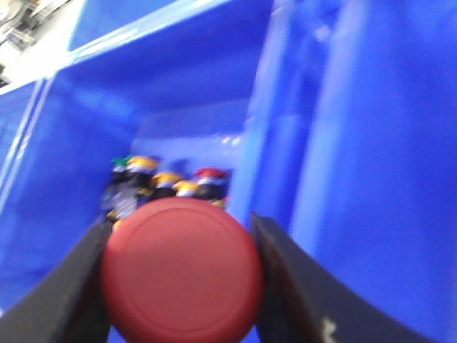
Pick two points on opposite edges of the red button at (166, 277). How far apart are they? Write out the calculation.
Real size ≈ 3.6 cm
Edge pixels: (101, 277), (262, 277)
Apparent size = 262 - 101 = 161 px
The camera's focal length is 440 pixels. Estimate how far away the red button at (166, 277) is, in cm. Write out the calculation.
Depth = focal length × real size / apparent size = 440 × 3.6 / 161 = 9.8 cm
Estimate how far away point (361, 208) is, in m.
0.237
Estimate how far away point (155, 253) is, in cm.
10.0
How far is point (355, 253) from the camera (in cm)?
23.2
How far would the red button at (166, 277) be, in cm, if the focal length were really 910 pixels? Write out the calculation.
Depth = focal length × real size / apparent size = 910 × 3.6 / 161 = 20.3 cm
